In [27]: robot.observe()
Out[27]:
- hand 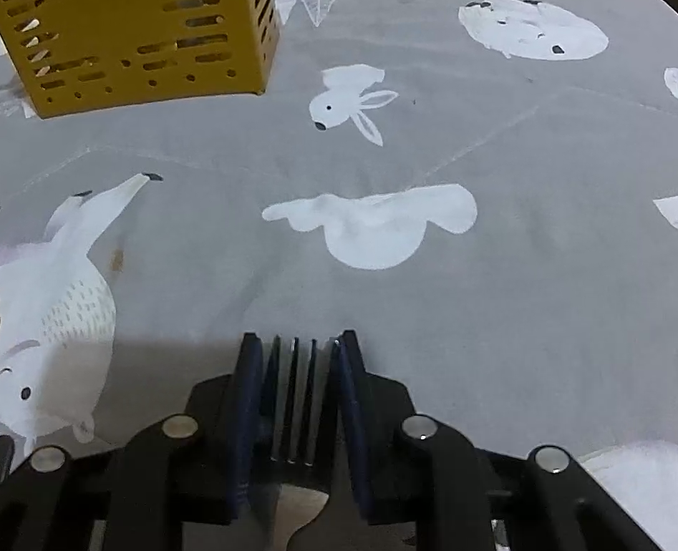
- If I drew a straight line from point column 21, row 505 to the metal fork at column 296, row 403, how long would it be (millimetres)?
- 78 millimetres
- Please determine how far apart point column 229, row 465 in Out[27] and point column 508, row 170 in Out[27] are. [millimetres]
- 152 millimetres
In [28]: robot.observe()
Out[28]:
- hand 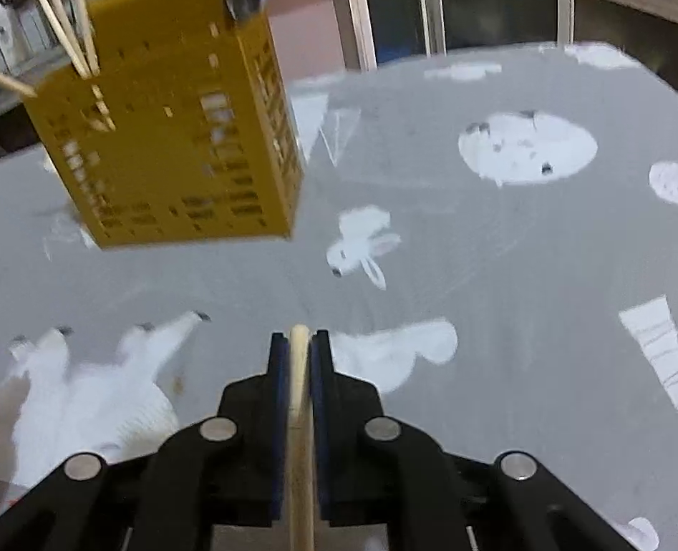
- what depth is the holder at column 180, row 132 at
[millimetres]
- 223 millimetres
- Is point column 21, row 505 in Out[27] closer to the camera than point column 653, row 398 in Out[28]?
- yes
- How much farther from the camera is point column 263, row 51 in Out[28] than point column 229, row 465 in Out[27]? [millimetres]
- 156 millimetres
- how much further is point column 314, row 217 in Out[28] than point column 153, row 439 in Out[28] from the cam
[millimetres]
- 94 millimetres
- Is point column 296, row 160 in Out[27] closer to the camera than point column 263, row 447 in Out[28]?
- no
